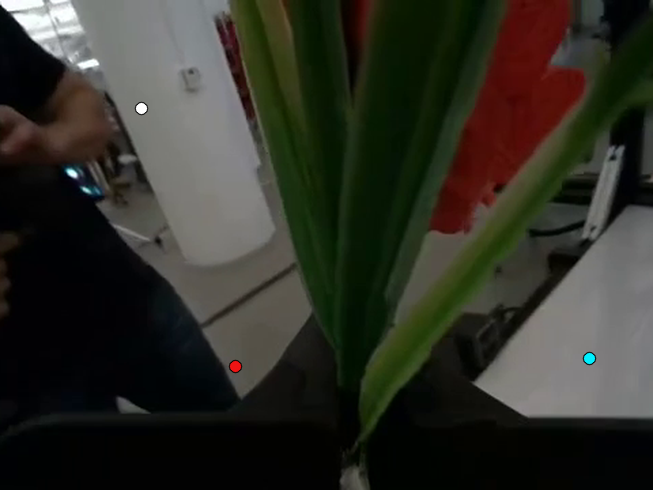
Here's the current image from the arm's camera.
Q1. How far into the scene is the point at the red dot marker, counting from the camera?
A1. Maybe 1.97 meters.

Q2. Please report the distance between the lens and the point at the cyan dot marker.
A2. Close to 0.49 meters.

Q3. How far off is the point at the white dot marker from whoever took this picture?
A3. The point at the white dot marker sits about 2.37 meters away.

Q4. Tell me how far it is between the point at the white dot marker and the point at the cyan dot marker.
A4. Best guess: 2.45 meters.

